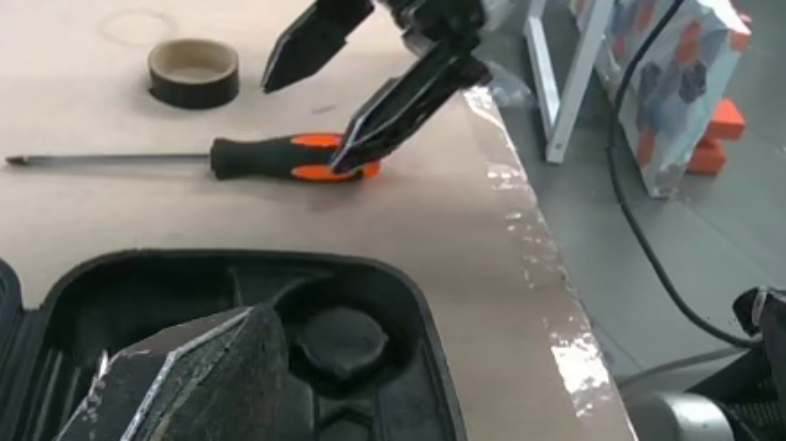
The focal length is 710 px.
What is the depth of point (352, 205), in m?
0.343
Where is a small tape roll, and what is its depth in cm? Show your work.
Position in the image: (194, 74)
Opposite edges: (149, 74), (237, 74)
Span in the image = 237 - 149 = 88 px
Actual span ≈ 4.4 cm
Distance = focal length * actual span / span in the image = 710 * 4.4 / 88 = 35.5 cm
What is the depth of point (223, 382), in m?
0.073
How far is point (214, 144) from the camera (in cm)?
33.0
